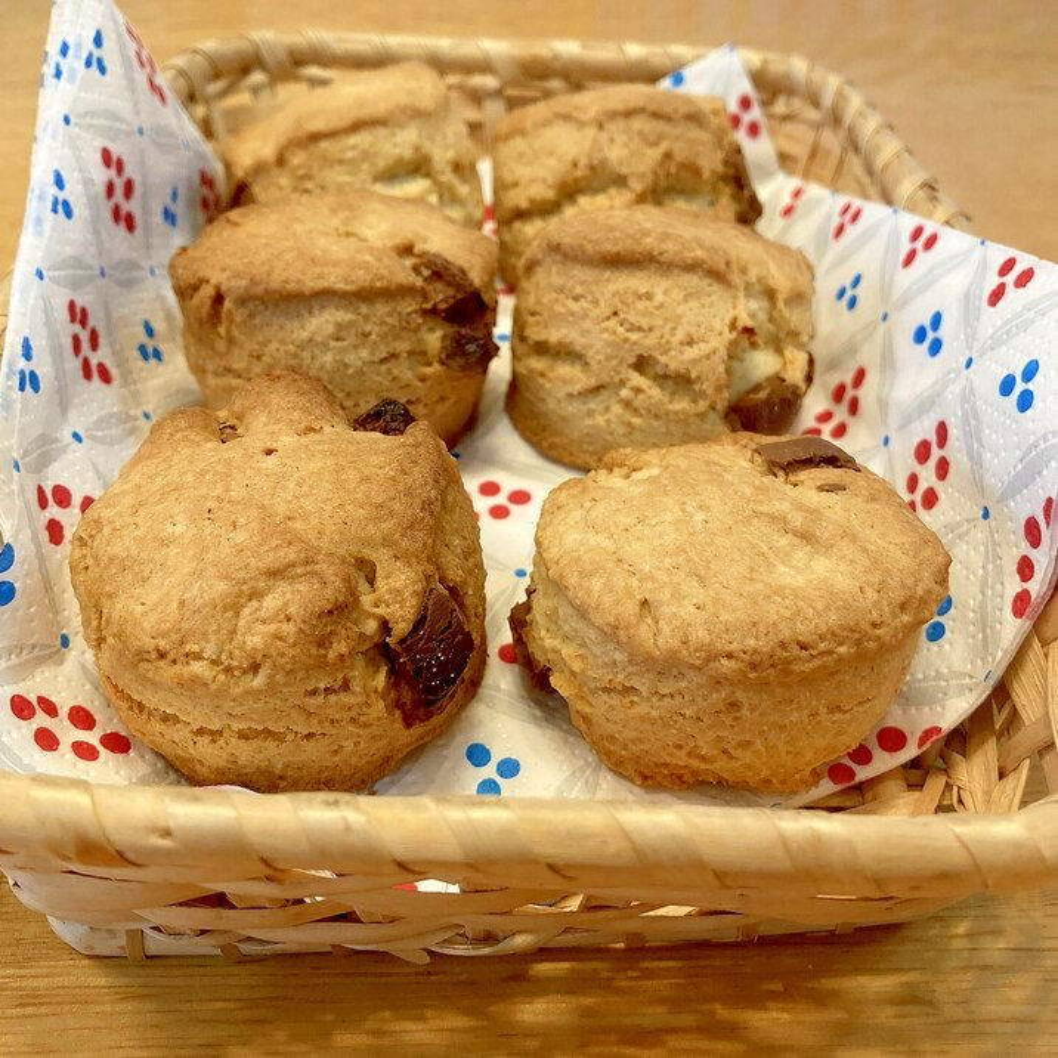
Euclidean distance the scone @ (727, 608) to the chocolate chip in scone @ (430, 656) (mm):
41
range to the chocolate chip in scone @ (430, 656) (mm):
210
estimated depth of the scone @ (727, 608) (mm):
204
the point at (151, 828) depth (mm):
174
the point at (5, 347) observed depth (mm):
236
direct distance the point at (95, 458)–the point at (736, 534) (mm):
105
